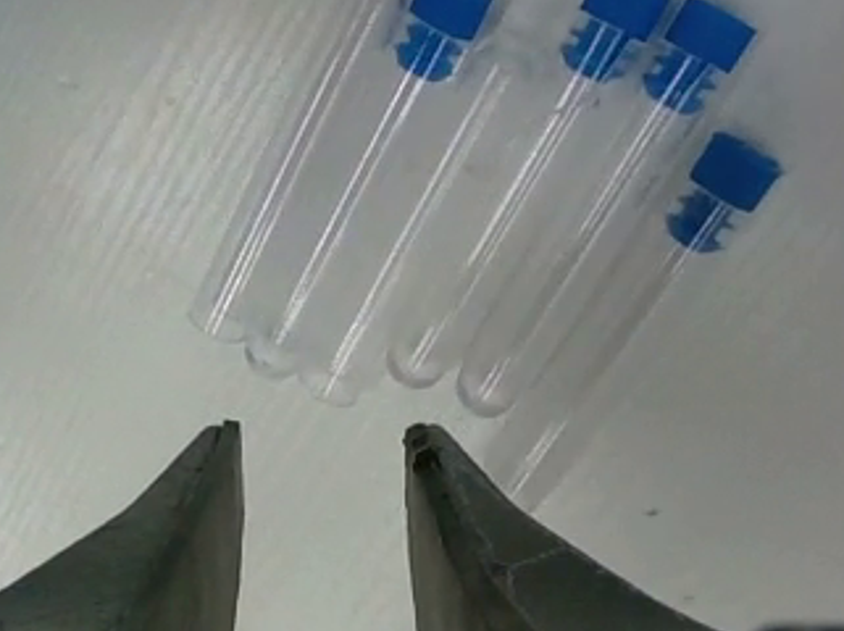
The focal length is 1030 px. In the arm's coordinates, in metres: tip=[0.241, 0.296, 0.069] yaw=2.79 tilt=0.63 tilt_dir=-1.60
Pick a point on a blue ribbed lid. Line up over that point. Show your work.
Blue ribbed lid: at (732, 169)
Where the gripper would land: (393, 331)
Gap right in the image ≈ 0.058 m
Gap up in the image ≈ 0.035 m
Image right, in the arm's axes = (cos(yaw), sin(yaw)) = (cos(2.79), sin(2.79)) = (-0.939, 0.344)
Image up, in the arm's axes = (-sin(yaw), cos(yaw)) = (-0.344, -0.939)
Move = gap right × image right + gap up × image up = 0.058 × (-0.939, 0.344) + 0.035 × (-0.344, -0.939) = (-0.067, -0.013) m
New position = tip + move = (0.241, 0.296) + (-0.067, -0.013) = (0.174, 0.283) m
Distance to move = √((-0.067)² + (-0.013)²) = 0.068 m
Lined up before moving (within 0.02 m)? 0.068 ≥ 0.02, so no
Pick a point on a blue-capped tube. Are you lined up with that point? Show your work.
Blue-capped tube: at (566, 403)
Where the gripper would land: (393, 331)
Gap right in the image ≈ 0.034 m
Gap up in the image ≈ -0.012 m
Image right, in the arm's axes = (cos(yaw), sin(yaw)) = (cos(2.79), sin(2.79)) = (-0.939, 0.344)
Image up, in the arm's axes = (-sin(yaw), cos(yaw)) = (-0.344, -0.939)
Move = gap right × image right + gap up × image up = 0.034 × (-0.939, 0.344) + (-0.012) × (-0.344, -0.939) = (-0.028, 0.023) m
New position = tip + move = (0.241, 0.296) + (-0.028, 0.023) = (0.213, 0.319) m
Distance to move = √((-0.028)² + 0.023²) = 0.036 m
Lined up (within 0.02 m)? 0.036 ≥ 0.02, so no
